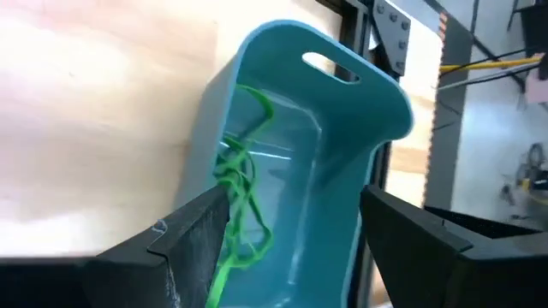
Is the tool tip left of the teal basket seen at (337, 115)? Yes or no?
Yes
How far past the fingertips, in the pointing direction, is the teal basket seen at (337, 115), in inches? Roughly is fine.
Something like 5 in.
